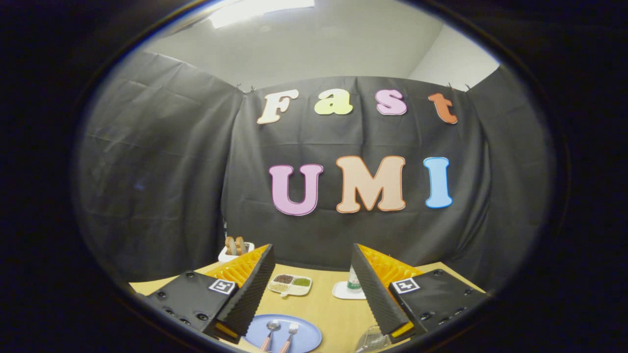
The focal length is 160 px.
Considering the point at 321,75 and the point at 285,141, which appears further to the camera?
the point at 321,75

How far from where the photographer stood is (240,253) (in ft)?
1.718

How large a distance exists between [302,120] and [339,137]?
10.74 inches

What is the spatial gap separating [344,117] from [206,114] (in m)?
0.952

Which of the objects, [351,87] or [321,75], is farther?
[321,75]

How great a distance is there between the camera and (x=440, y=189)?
683 mm

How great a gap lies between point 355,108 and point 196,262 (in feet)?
5.008

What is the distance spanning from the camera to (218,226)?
2.928 feet

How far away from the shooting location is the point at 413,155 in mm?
754

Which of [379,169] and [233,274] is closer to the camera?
[233,274]

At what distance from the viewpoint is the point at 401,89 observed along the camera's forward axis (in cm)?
81.4

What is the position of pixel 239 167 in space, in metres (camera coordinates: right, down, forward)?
(-0.504, -0.114, 0.945)

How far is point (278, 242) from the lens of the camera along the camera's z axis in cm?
83.2

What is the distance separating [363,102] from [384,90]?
0.217 m

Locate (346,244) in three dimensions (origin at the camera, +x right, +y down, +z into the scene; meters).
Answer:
(0.147, 0.364, 0.764)

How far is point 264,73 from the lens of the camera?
169.8 centimetres

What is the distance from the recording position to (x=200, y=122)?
2.621 feet
